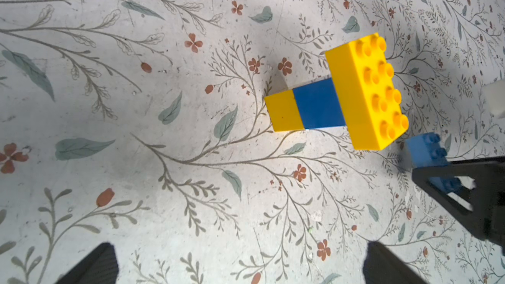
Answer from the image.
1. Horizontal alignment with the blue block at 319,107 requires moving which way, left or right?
right
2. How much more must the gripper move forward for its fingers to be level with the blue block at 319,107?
98 mm
